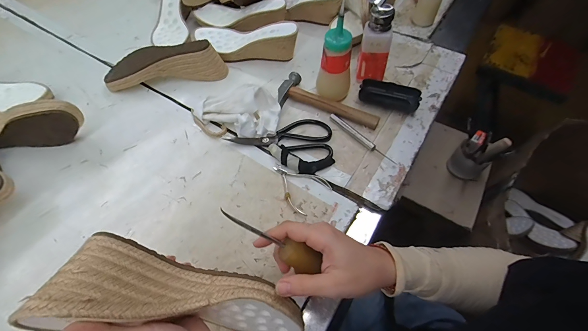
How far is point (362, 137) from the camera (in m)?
0.49
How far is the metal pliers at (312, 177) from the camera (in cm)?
45.3
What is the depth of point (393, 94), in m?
0.52
